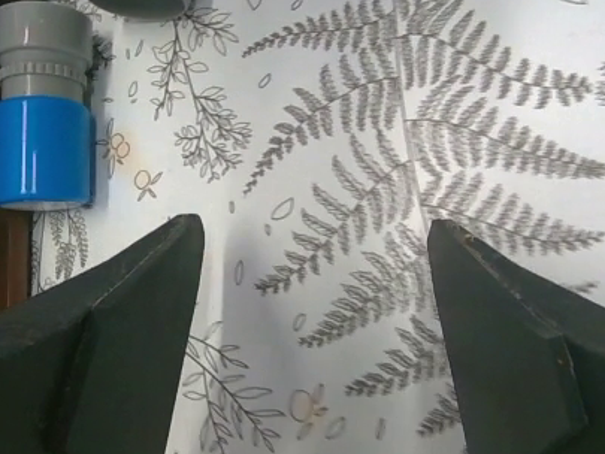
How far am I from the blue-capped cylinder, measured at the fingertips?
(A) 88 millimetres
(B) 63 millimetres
A
